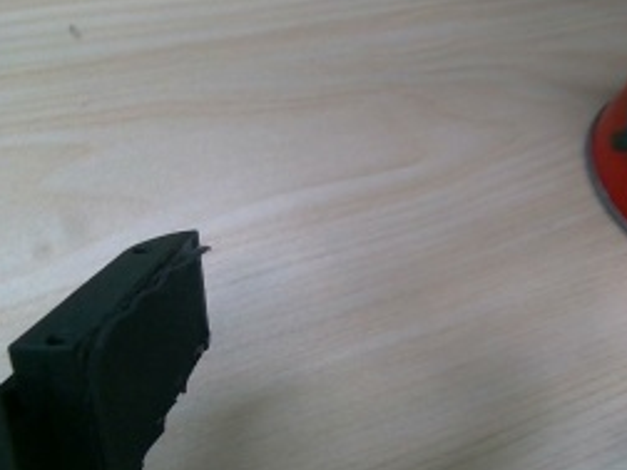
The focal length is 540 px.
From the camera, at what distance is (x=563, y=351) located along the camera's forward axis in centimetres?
12.4

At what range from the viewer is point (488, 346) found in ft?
0.408

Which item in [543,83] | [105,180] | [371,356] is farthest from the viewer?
[543,83]

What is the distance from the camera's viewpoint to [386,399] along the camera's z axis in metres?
0.119

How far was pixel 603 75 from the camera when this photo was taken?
170 mm

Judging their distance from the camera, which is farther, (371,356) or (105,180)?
(105,180)

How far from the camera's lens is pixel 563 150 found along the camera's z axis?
0.154 m

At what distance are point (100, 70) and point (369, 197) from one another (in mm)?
87

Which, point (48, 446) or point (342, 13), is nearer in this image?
point (48, 446)

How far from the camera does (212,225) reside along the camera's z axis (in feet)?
0.456

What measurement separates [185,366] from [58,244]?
0.222 ft

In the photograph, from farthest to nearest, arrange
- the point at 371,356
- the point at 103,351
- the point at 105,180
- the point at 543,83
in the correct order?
the point at 543,83, the point at 105,180, the point at 371,356, the point at 103,351

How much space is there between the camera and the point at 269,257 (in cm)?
13.5

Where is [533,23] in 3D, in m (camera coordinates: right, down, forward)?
(0.077, -0.074, 0.180)

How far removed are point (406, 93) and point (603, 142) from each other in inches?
2.34

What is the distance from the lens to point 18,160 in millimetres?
147

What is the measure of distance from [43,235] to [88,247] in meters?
0.011

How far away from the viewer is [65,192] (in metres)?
0.143

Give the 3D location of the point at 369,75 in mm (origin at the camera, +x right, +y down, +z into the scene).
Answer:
(18, -49, 166)

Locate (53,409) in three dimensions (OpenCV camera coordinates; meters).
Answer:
(-0.029, 0.020, 0.064)

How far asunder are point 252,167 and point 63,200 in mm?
47

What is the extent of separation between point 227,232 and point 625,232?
10.8cm

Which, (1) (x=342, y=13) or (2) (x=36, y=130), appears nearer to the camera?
(2) (x=36, y=130)
